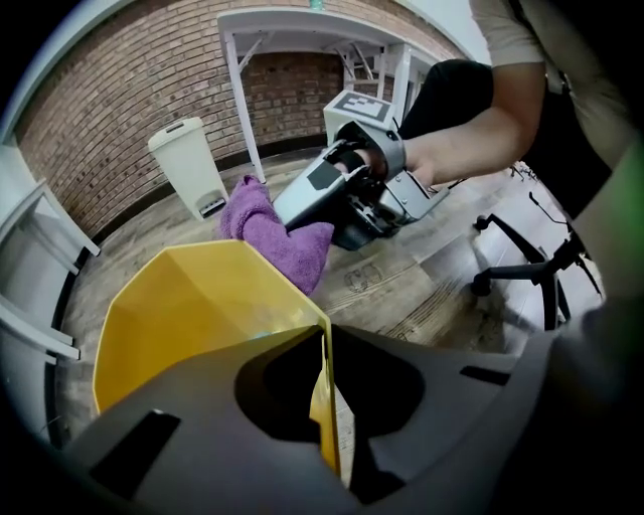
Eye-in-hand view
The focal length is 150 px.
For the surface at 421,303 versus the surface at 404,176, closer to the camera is the surface at 404,176.
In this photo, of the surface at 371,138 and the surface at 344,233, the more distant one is the surface at 344,233.
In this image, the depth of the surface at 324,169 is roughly 11.3 cm.
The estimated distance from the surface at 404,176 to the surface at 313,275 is 12.4 cm.
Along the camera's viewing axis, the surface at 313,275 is 11.9 cm out.
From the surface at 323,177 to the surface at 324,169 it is 0.7 cm.
